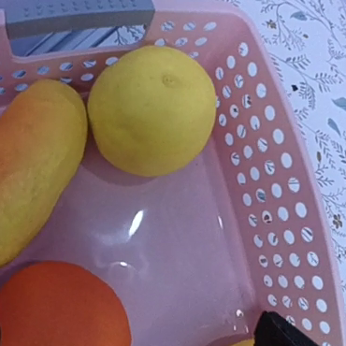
vertical error from the tool axis to the grey handle at [78, 17], wrist view: Up by 9.4 cm
alignment offset from the tool axis to the yellow-orange oblong fruit at [18, 171]: Left by 5.2 cm; up by 2.4 cm
the pink basket at [297, 223] approach depth from the gripper tips: 7.8 cm
claw tip to the round yellow fruit at [153, 109] distance: 10.4 cm
